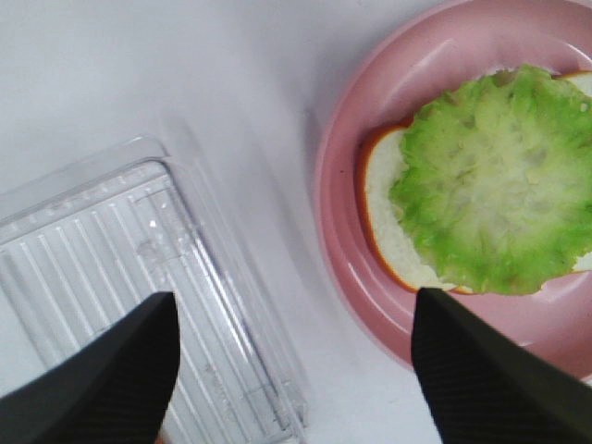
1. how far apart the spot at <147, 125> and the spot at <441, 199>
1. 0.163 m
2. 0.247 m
1
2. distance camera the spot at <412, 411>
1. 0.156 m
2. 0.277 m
2
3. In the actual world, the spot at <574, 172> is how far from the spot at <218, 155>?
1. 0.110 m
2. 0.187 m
2
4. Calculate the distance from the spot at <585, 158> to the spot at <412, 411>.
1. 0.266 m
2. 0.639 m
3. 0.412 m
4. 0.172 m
4
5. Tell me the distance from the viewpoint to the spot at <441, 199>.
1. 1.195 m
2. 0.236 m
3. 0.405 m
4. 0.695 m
2
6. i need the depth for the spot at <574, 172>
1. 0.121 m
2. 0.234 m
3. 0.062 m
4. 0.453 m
2
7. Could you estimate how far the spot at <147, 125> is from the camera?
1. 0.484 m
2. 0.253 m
2
